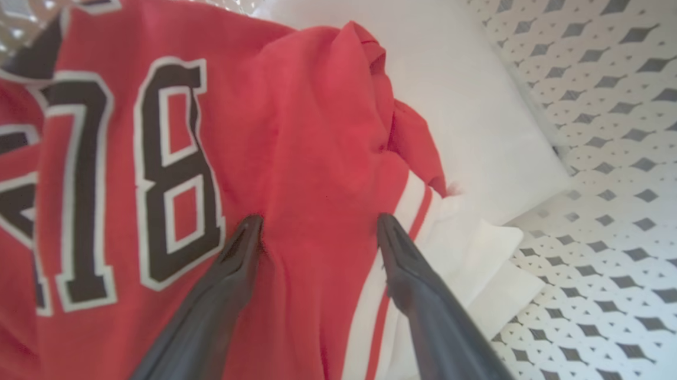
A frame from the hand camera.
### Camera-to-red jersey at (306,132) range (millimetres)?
96

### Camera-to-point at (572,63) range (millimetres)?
118

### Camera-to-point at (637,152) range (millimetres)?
117

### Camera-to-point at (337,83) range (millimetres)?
102

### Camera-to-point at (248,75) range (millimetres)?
99

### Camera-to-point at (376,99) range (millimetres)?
115

